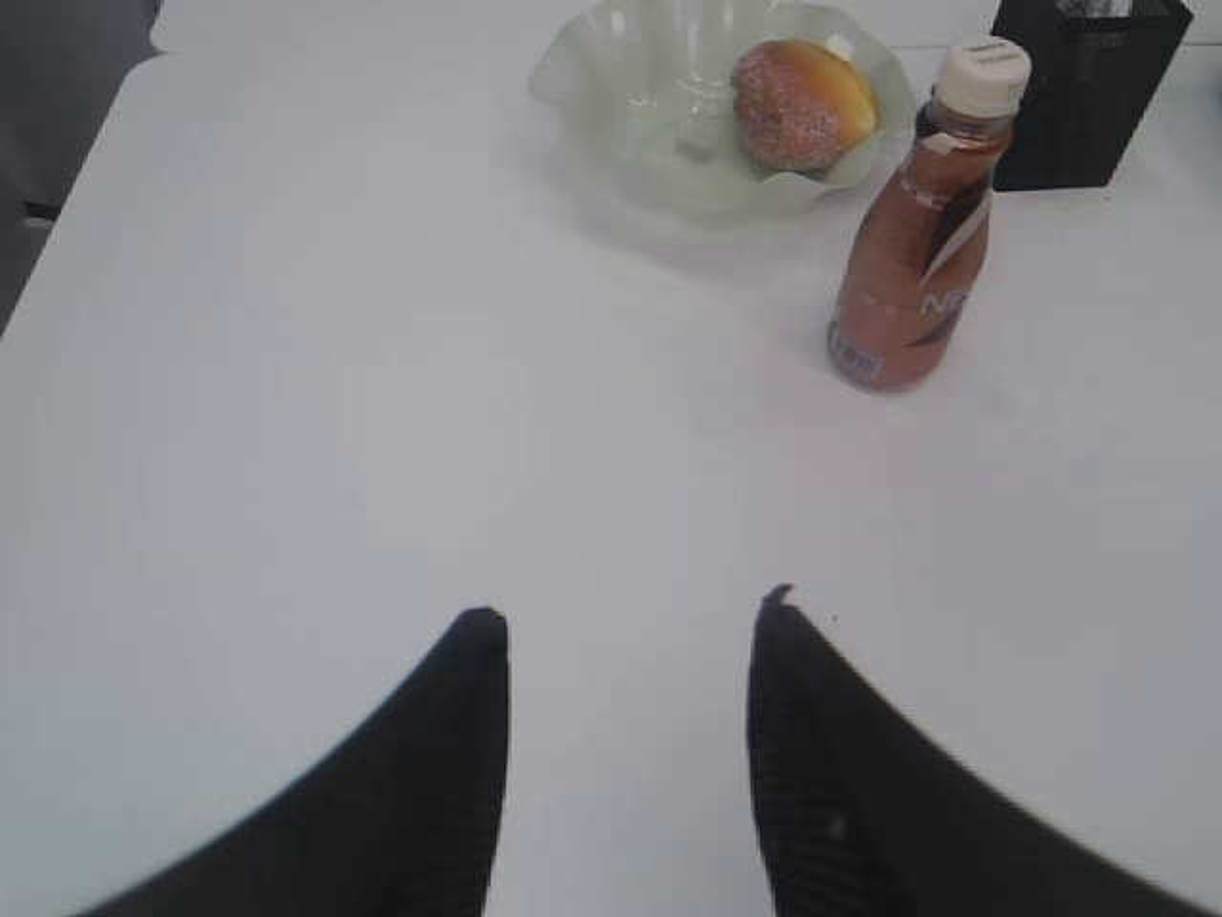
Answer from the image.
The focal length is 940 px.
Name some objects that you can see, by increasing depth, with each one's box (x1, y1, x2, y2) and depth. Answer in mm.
1. brown plastic bottle: [829, 38, 1031, 392], 398 mm
2. black box: [993, 0, 1193, 191], 507 mm
3. pale green bowl: [529, 0, 916, 222], 606 mm

